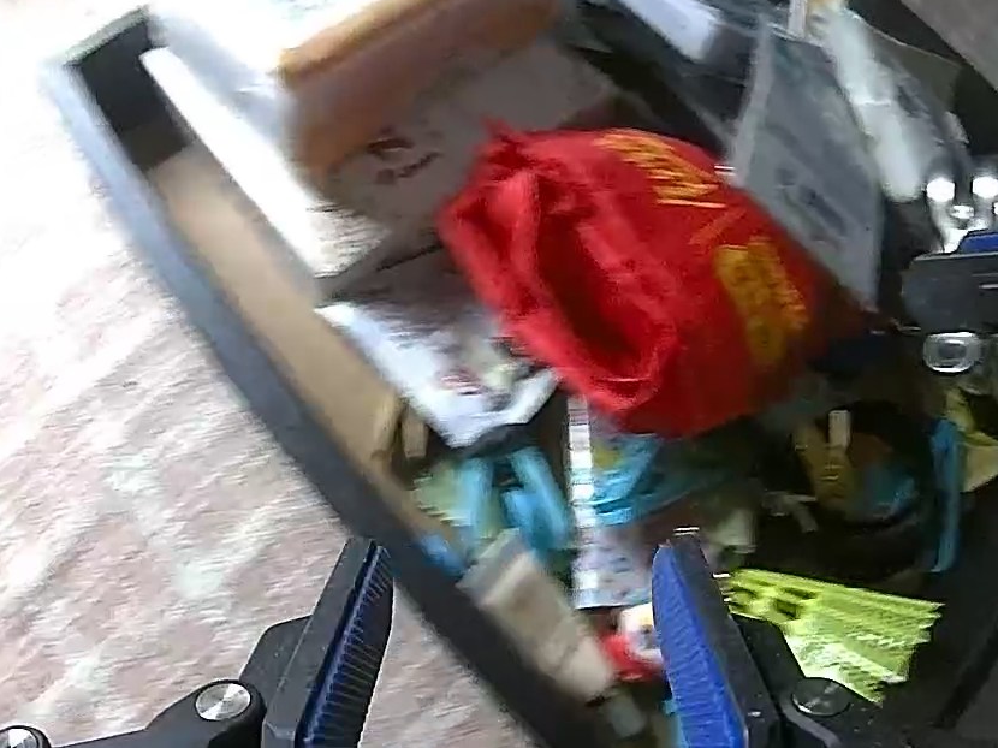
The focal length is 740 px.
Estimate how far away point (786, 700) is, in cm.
7.7
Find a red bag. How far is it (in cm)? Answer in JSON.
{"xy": [619, 261], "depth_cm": 17.8}
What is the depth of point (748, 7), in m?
0.250
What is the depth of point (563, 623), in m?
0.188
